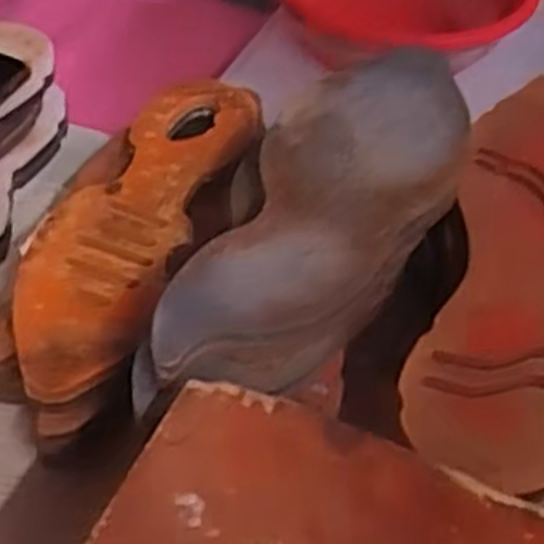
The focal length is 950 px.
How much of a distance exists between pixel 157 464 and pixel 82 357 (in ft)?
0.56

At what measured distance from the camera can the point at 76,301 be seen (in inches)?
22.40

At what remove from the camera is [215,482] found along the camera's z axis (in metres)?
0.38

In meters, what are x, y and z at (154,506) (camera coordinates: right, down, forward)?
(-0.046, 0.092, 0.374)

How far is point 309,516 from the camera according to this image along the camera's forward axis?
1.221 ft

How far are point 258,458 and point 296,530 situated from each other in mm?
35

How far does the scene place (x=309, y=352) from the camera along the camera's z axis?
0.47 meters

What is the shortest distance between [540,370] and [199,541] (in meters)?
0.22

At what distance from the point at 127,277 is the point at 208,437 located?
215 mm

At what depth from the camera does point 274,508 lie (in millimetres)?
374

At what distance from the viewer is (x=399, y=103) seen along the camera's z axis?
1.897 ft

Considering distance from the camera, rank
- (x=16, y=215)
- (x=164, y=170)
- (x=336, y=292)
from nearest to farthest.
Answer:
1. (x=336, y=292)
2. (x=164, y=170)
3. (x=16, y=215)

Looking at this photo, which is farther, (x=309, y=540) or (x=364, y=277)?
(x=364, y=277)

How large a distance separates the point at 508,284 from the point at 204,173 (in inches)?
9.05

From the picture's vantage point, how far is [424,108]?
22.68 inches

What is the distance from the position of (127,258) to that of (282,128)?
0.14 m

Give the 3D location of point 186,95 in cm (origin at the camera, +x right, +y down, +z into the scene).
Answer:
(-6.4, -13.2, 70.4)

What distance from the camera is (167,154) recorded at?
670mm

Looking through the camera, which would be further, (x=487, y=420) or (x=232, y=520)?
(x=487, y=420)

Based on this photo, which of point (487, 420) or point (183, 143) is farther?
point (183, 143)

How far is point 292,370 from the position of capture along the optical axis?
0.48m

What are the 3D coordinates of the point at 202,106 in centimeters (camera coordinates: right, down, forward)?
(-5.2, -12.5, 71.1)

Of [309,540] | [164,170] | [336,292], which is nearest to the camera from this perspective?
[309,540]
